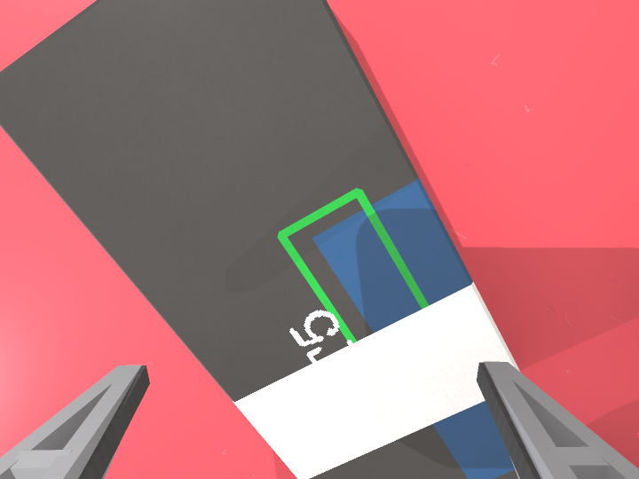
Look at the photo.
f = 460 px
can u tell if point [501, 171] is left or right of gripper
a. right
b. left
Answer: a
Along the approach axis only, how far from the fingertips to the box located at [270, 226]? Round it.
Answer: 1 centimetre
Please check if the fingers are aligned to point [286, 111] within 2.7 centimetres.
a. No
b. Yes
Answer: a
